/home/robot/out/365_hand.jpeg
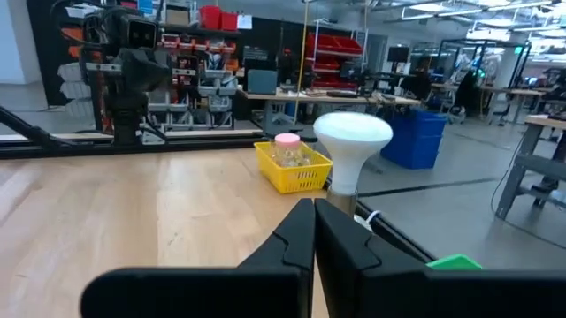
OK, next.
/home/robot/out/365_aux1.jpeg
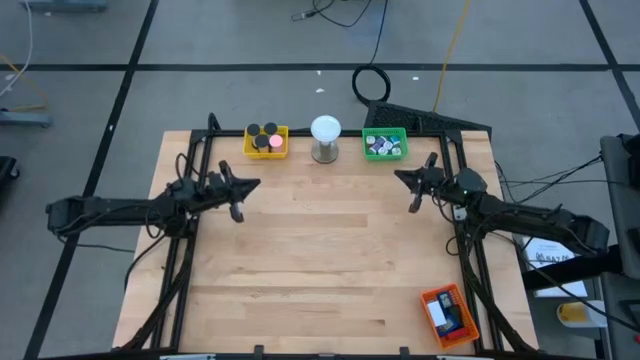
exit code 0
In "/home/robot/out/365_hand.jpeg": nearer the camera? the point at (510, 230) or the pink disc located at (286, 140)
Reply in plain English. The pink disc located at (286, 140) is closer.
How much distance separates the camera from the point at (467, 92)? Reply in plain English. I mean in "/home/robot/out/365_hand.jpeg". About 4.90 m.
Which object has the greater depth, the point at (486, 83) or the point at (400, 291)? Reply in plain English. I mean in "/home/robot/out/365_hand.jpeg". The point at (486, 83) is farther.
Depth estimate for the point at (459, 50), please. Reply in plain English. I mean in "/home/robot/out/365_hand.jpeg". I'd estimate 4.77 m.
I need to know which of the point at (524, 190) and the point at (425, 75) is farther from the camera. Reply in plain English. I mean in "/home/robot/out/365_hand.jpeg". The point at (425, 75), I'd say.
